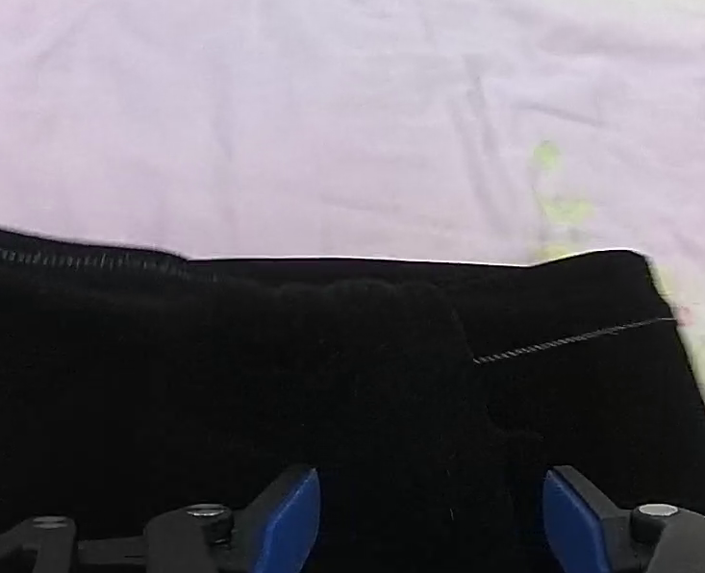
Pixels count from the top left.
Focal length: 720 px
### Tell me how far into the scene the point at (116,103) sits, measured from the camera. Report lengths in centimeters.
About 36.0 centimeters from the camera.

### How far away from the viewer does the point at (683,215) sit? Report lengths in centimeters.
Depth: 36.7 centimeters.

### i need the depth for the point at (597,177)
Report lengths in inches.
That's 14.8 inches.

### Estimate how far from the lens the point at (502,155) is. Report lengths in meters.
0.373 meters, roughly.

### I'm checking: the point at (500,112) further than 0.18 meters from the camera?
yes

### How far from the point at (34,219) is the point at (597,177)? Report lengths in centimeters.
It's about 29.7 centimeters.

